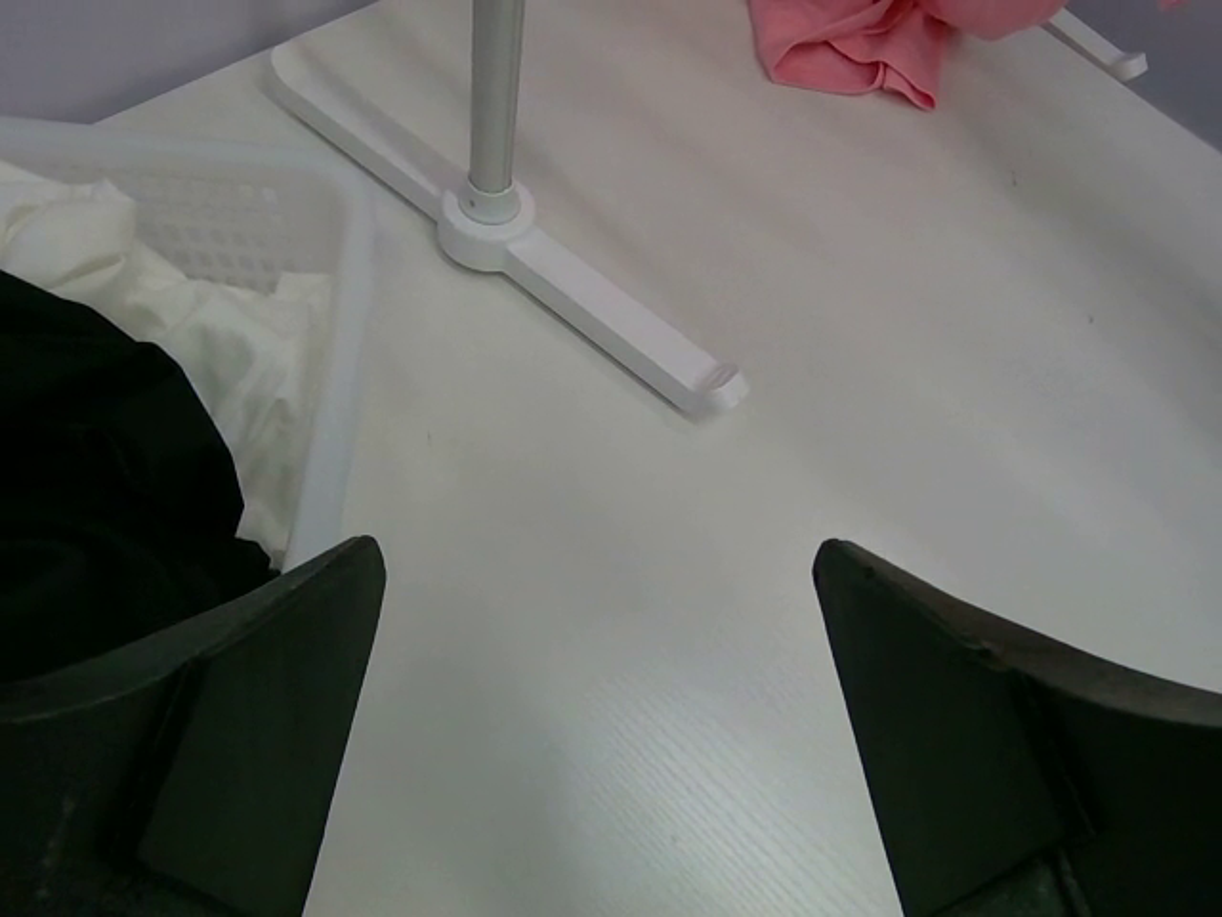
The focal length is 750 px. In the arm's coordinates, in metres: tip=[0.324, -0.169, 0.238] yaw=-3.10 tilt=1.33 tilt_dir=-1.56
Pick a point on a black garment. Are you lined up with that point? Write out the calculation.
Black garment: pixel (121, 497)
Where the gripper would land, going straight down: (552, 719)
Error right in the image ≈ -0.156 m
Error up in the image ≈ 0.054 m
Image right, in the arm's axes = (cos(yaw), sin(yaw)) = (cos(-3.10), sin(-3.10)) = (-0.999, -0.042)
Image up, in the arm's axes = (-sin(yaw), cos(yaw)) = (0.042, -0.999)
Move = error right * image right + error up * image up = -0.156 * (-0.999, -0.042) + 0.054 * (0.042, -0.999) = (0.158, -0.047) m
New position = tip + move = (0.324, -0.169) + (0.158, -0.047) = (0.482, -0.216) m
Distance to move = sqrt(0.158^2 + (-0.047)^2) = 0.165 m
Lined up (within 0.02 m)? 0.165 >= 0.02, so no
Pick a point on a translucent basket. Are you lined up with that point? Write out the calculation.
Translucent basket: pixel (239, 214)
Where the gripper would land, going straight down: (552, 719)
Error right in the image ≈ -0.161 m
Error up in the image ≈ 0.213 m
Image right, in the arm's axes = (cos(yaw), sin(yaw)) = (cos(-3.10), sin(-3.10)) = (-0.999, -0.042)
Image up, in the arm's axes = (-sin(yaw), cos(yaw)) = (0.042, -0.999)
Move = error right * image right + error up * image up = -0.161 * (-0.999, -0.042) + 0.213 * (0.042, -0.999) = (0.170, -0.206) m
New position = tip + move = (0.324, -0.169) + (0.170, -0.206) = (0.494, -0.375) m
Distance to move = sqrt(0.170^2 + (-0.206)^2) = 0.267 m
Lined up (within 0.02 m)? 0.267 >= 0.02, so no
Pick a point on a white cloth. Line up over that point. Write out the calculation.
White cloth: pixel (249, 348)
Where the gripper would land, going straight down: (552, 719)
Error right in the image ≈ -0.139 m
Error up in the image ≈ 0.135 m
Image right, in the arm's axes = (cos(yaw), sin(yaw)) = (cos(-3.10), sin(-3.10)) = (-0.999, -0.042)
Image up, in the arm's axes = (-sin(yaw), cos(yaw)) = (0.042, -0.999)
Move = error right * image right + error up * image up = -0.139 * (-0.999, -0.042) + 0.135 * (0.042, -0.999) = (0.145, -0.129) m
New position = tip + move = (0.324, -0.169) + (0.145, -0.129) = (0.469, -0.298) m
Distance to move = sqrt(0.145^2 + (-0.129)^2) = 0.194 m
Lined up already (within 0.02 m)? 0.194 >= 0.02, so no
